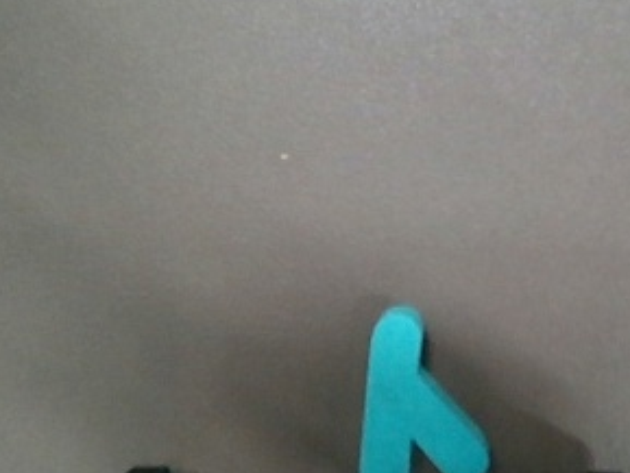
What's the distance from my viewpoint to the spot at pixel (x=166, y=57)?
15.3 cm.
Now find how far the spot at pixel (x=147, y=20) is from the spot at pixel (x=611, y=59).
8.2 cm.
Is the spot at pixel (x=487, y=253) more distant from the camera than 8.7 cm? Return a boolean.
True
